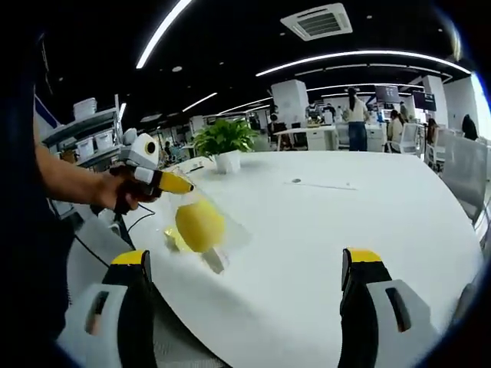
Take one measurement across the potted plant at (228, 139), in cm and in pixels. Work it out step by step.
True size ≈ 27.6 cm
Edge pixels: (213, 157), (245, 121)
Size in the image = √((245 − 213)² + (157 − 121)²) = 48 px
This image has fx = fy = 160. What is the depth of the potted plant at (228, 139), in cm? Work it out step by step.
Distance = focal length × true size / size in the image = 160 × 27.6 / 48 = 92.0 cm
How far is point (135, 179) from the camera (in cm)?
23.6
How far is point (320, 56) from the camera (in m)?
2.675
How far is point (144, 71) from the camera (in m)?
2.288
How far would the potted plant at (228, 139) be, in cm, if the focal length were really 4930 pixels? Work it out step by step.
Distance = focal length × true size / size in the image = 4930 × 27.6 / 48 = 2834.8 cm
